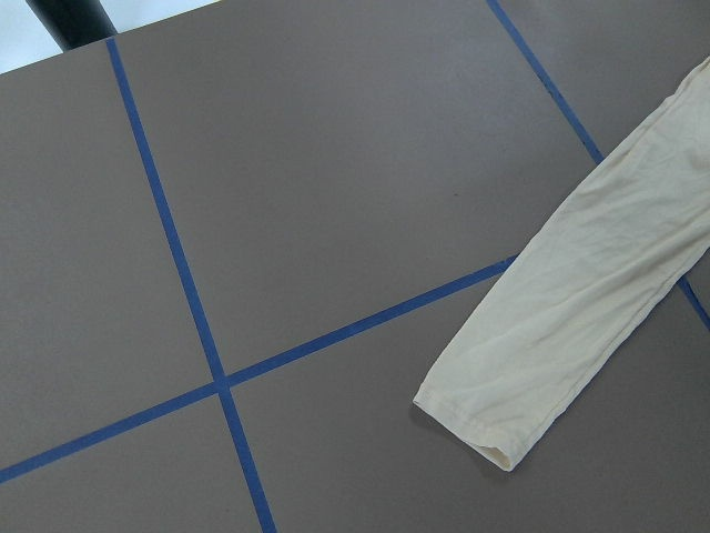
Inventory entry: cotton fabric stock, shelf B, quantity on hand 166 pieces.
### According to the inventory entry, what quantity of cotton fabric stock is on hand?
The quantity on hand is 166 pieces.

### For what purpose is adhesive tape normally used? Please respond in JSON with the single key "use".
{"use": "sticking to surfaces to mark, join or seal them"}

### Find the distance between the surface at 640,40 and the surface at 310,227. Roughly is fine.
16 in

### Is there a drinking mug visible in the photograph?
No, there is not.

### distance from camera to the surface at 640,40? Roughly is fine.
21 in

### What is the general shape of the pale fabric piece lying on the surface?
The visible part of the fabric is a long, narrow strip with a roughly straight end.

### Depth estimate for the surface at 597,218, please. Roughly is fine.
18 in

